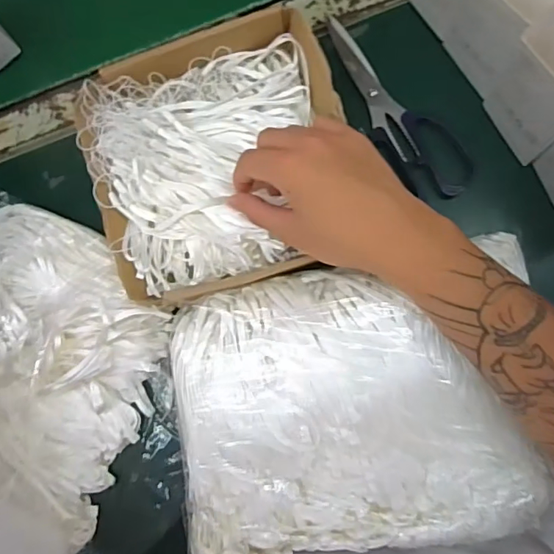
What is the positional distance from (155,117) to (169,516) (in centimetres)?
31.1

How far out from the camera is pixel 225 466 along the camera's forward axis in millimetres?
363

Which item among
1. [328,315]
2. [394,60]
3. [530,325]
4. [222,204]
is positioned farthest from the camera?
[394,60]

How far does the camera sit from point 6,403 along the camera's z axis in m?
0.40

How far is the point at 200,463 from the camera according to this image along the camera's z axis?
368 millimetres

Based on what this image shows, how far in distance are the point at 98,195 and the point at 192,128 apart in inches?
3.64

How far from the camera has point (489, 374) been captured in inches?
12.82

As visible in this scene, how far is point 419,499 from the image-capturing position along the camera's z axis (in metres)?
0.36

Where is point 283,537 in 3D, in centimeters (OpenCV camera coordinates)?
(0.5, 17.7, 36.1)

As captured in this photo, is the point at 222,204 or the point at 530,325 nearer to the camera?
the point at 530,325

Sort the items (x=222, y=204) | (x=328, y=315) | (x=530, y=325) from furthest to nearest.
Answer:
(x=222, y=204), (x=328, y=315), (x=530, y=325)

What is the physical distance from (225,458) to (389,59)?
35.0 cm

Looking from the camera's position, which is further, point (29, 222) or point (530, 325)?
point (29, 222)

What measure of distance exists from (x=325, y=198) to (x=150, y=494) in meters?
0.27

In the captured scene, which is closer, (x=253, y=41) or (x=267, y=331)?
(x=267, y=331)

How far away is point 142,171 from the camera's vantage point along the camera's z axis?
39.4 cm

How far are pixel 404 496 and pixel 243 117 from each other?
307 mm

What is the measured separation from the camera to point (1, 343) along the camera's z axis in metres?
0.39

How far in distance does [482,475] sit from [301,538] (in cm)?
13.1

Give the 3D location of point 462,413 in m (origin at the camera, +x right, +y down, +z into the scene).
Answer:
(0.127, 0.092, 0.356)

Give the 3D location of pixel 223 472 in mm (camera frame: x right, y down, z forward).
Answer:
(-37, 135, 363)

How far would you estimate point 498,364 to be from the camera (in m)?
0.32

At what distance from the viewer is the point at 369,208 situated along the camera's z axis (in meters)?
0.32
